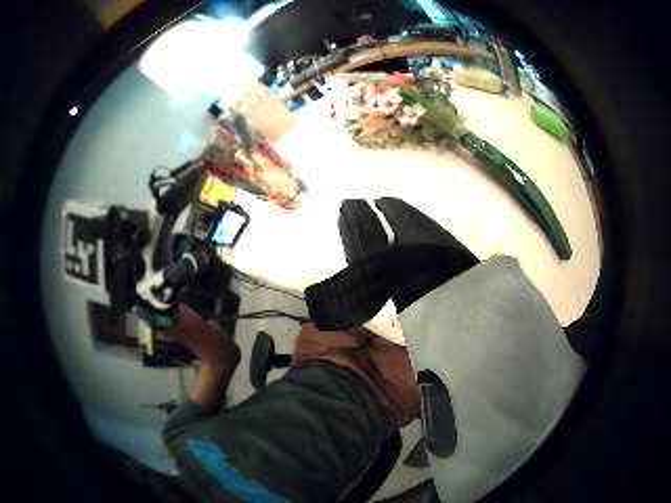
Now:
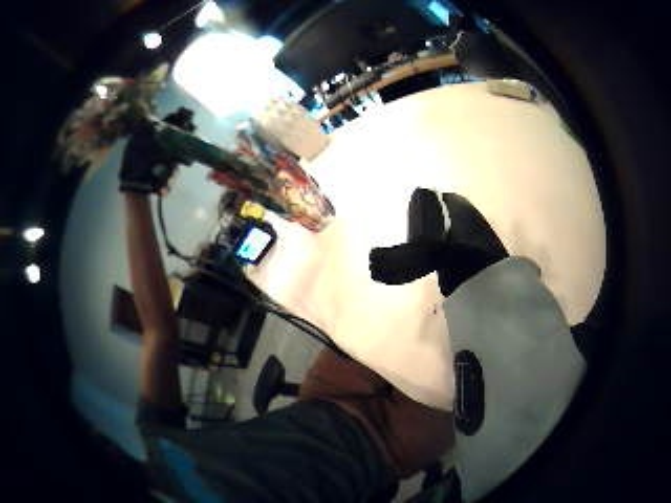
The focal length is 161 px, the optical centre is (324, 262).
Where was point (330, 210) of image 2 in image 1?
[303, 189]
